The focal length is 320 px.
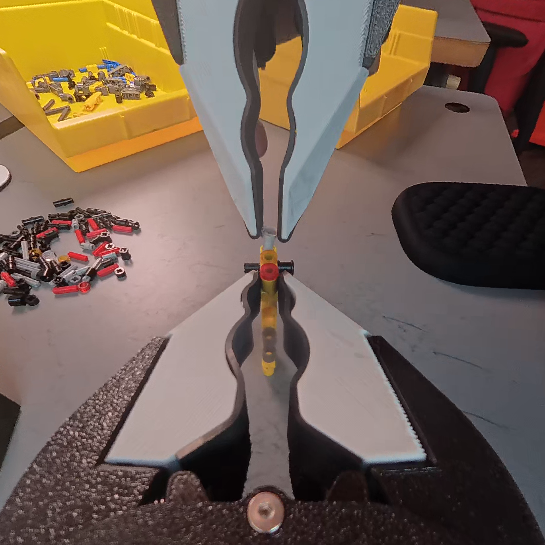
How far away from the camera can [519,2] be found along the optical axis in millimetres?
879

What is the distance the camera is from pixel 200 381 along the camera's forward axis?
0.257 feet

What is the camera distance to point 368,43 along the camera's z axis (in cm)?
11.0

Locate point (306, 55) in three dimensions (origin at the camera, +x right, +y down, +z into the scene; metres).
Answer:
(0.011, -0.070, 0.114)

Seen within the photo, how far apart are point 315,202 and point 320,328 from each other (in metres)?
0.248

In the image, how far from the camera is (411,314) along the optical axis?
0.772 ft

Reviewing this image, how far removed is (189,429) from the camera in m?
0.066

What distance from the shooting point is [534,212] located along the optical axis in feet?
0.977

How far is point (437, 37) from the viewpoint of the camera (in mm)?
538

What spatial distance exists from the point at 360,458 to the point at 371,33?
0.398 ft

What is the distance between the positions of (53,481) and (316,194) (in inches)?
12.48

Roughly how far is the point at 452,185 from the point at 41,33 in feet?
1.848

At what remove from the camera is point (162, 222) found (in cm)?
29.7

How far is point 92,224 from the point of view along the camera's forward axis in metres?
0.283

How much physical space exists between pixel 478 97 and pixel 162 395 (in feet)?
2.193

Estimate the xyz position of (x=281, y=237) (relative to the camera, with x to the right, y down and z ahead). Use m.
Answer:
(0.004, -0.013, 0.138)

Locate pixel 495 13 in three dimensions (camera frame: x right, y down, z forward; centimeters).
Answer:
(57.6, -65.5, 90.8)
